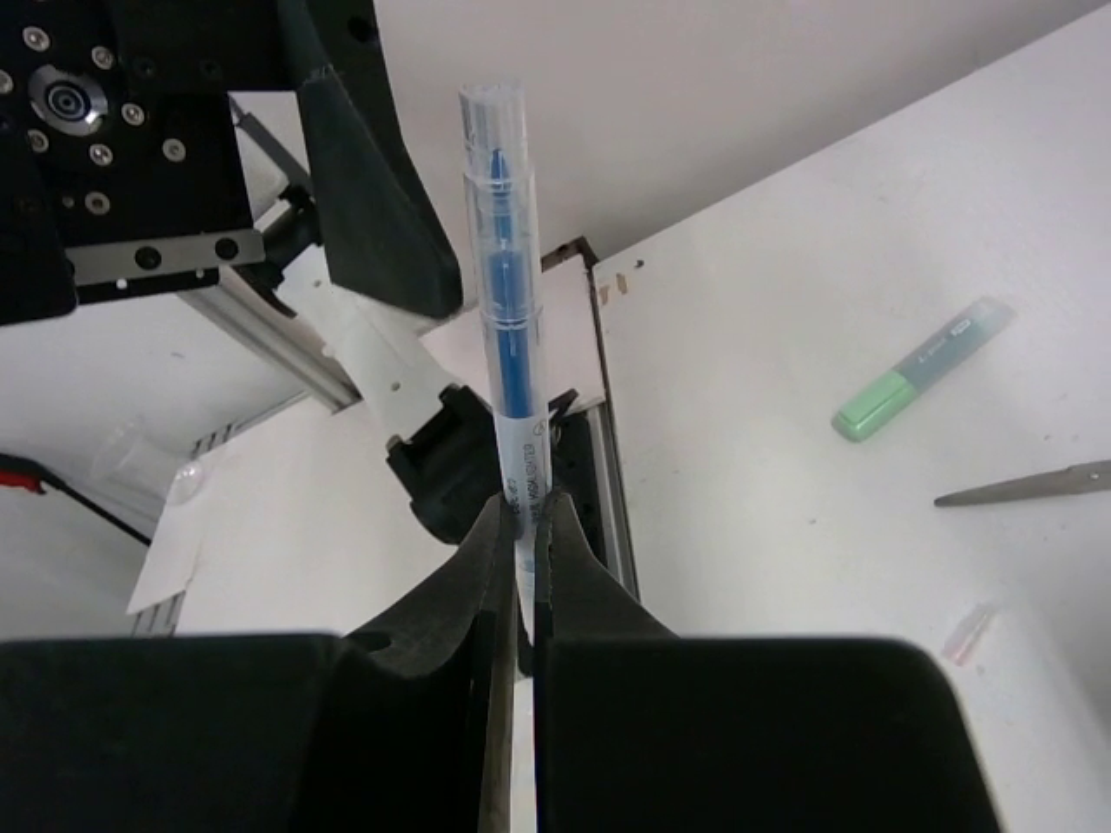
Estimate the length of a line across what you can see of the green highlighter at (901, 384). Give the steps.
Physical size ~ 12.4 cm
Endpoints: (841, 433), (1002, 304)
Apparent size = sqrt((1002 - 841)**2 + (433 - 304)**2) = 206 px
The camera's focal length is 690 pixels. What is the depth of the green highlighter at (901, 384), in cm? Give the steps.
Distance = focal length * physical size / apparent size = 690 * 12.4 / 206 = 41.5 cm
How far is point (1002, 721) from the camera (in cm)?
30.5
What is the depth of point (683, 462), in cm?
47.8
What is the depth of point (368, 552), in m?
0.60
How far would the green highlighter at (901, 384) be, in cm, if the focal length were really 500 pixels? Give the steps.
Distance = focal length * physical size / apparent size = 500 * 12.4 / 206 = 30.1 cm
